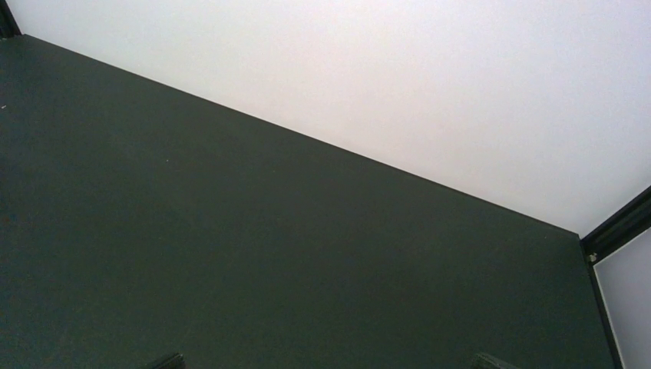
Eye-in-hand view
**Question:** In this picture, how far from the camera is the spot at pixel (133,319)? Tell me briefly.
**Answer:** That's 0.334 meters.

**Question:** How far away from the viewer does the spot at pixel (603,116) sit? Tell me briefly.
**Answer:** Looks like 0.419 meters.

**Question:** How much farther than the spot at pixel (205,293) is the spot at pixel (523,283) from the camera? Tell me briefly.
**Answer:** I'd say 0.082 meters.

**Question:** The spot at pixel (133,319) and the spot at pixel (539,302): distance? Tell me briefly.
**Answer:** The distance is about 0.484 meters.

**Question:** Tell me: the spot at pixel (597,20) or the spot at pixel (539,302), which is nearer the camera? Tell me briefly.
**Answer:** Looks like the spot at pixel (597,20).

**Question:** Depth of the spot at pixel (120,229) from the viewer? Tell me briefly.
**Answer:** About 0.400 meters.

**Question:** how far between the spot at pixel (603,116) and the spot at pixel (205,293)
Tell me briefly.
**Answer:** Around 0.532 meters.

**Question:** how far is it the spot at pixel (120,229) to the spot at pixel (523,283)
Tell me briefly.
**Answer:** It comes to 0.525 meters.

